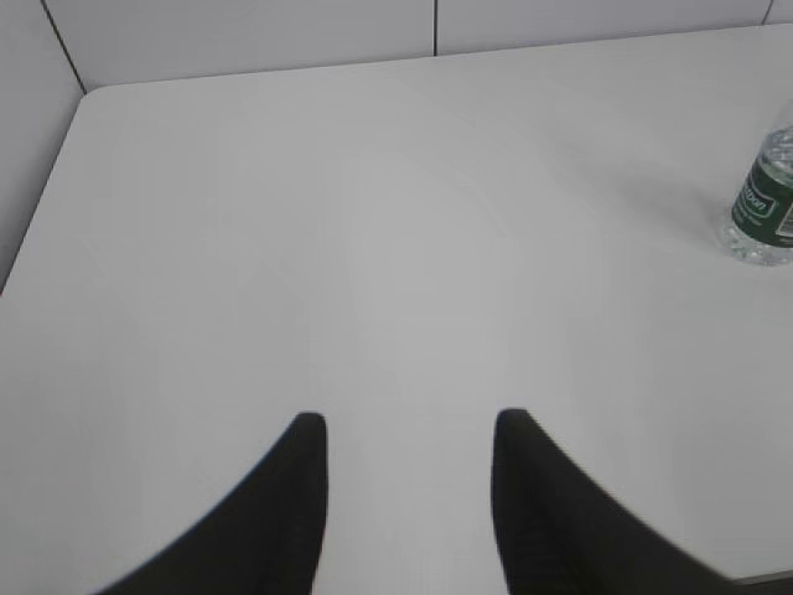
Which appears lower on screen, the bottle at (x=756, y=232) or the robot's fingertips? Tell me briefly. The robot's fingertips are lower in the camera image.
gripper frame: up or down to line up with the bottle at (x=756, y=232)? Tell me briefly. Move down.
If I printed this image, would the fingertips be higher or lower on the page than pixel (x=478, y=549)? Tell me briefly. In the image, the fingertips appear higher than pixel (x=478, y=549).
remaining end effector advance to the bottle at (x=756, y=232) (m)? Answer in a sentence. The remaining forward travel before the fingers are even with the bottle at (x=756, y=232) is 0.327 m.
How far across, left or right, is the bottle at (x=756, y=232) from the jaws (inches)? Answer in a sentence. The lateral shift required before the jaws line up with the bottle at (x=756, y=232) is 10.0 in right.
